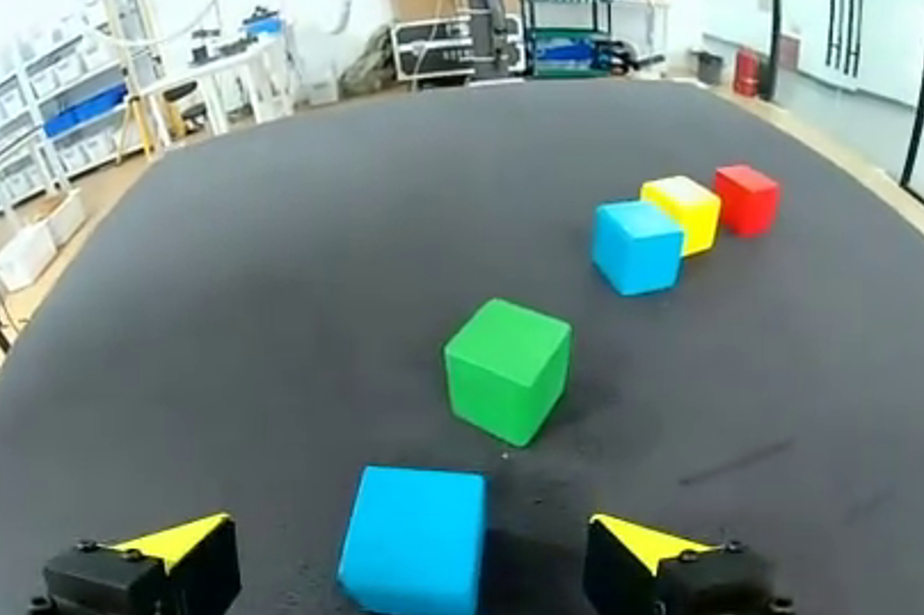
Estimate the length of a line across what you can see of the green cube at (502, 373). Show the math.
Real span ≈ 4.2 cm
Edges: (473, 426), (536, 312)
Span in pixels = sqrt((536 - 473)^2 + (426 - 312)^2) = 130 px
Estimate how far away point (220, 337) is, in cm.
21.0
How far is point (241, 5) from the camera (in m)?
2.93
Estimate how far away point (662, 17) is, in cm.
326.8
